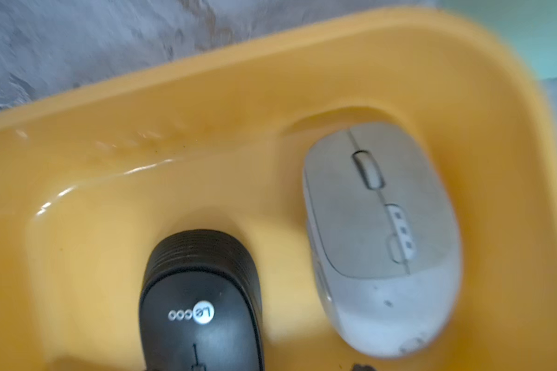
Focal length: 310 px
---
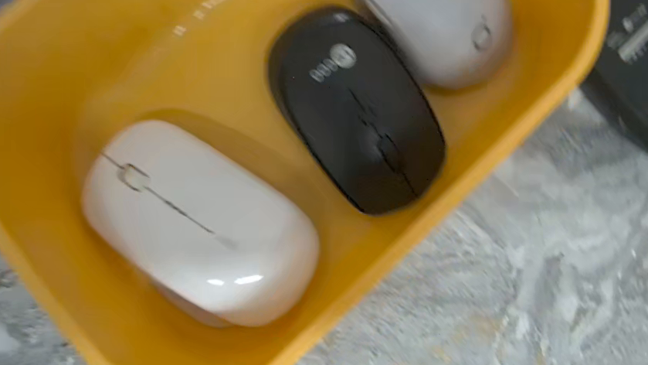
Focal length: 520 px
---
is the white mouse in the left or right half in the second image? Left
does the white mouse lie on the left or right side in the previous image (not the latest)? Right
